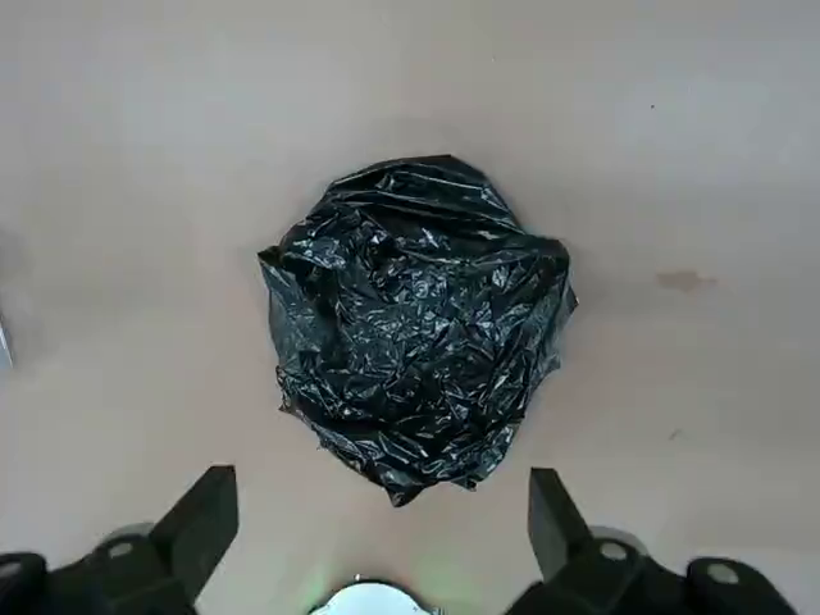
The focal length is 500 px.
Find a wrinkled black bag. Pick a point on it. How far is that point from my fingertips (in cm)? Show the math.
Where the fingertips would meet: at (386, 475), depth ≈ 15.6 cm
Wrinkled black bag: at (419, 310), depth ≈ 56.9 cm
Forward = object depth - fingertip depth = 56.9 - 15.6 = 41.3 cm
Right of the fingertips ≈ 1.7 cm
Down from the fingertips ≈ -5.5 cm
Total distance = sqrt(forward^2 + right^2 + down^2) = sqrt(41.3^2 + 1.7^2 + (-5.5)^2) = 41.7 cm
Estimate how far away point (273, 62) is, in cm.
49.5
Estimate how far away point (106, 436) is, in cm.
64.4
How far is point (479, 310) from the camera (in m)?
0.563
